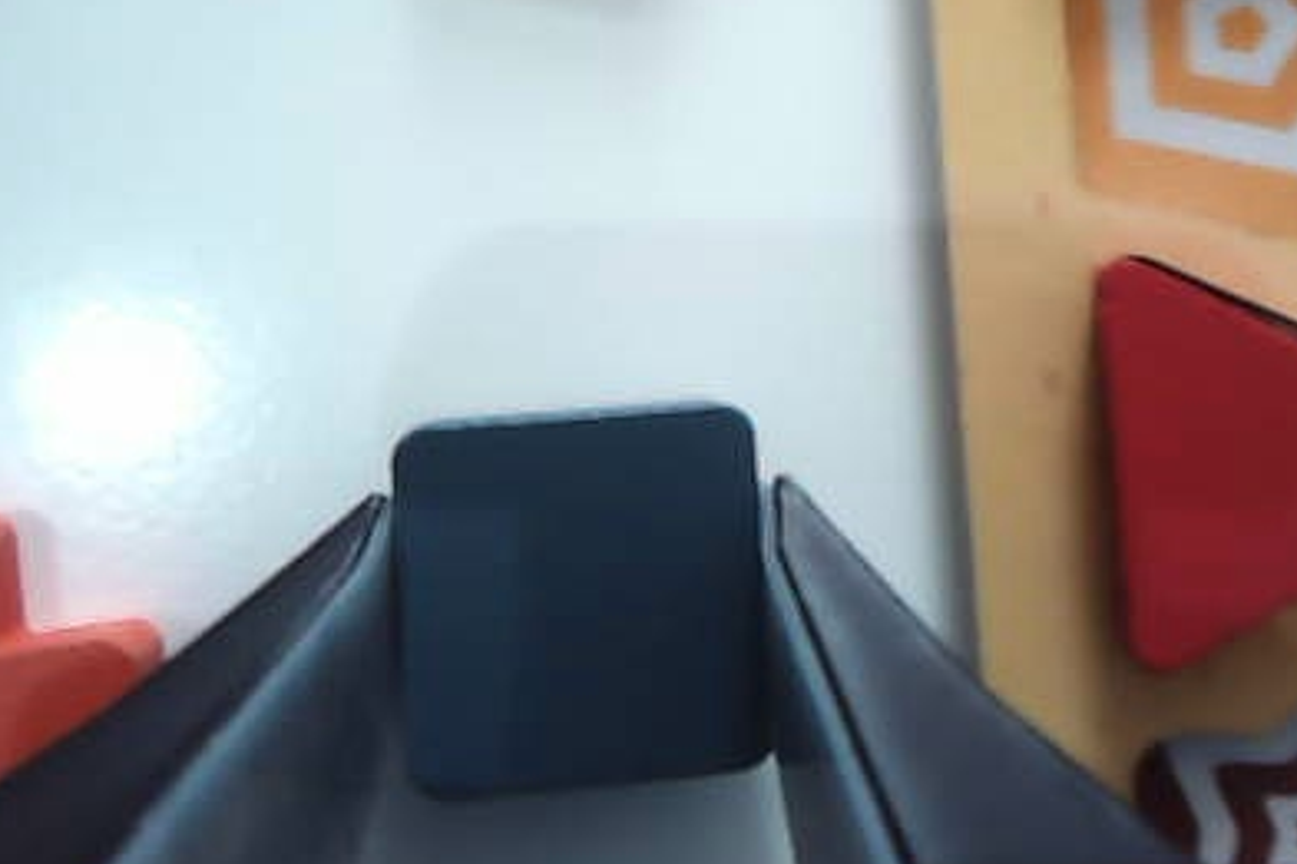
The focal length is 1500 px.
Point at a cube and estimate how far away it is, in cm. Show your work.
Position in the image: (583, 590)
Endpoints: (567, 413), (594, 786)
Size in the image = sqrt((594 - 567)^2 + (786 - 413)^2) = 374 px
Physical size: about 2.9 cm
Distance = focal length * physical size / size in the image = 1500 * 2.9 / 374 = 11.6 cm
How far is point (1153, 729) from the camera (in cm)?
14.3
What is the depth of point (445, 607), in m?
0.117
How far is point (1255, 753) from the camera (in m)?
0.144
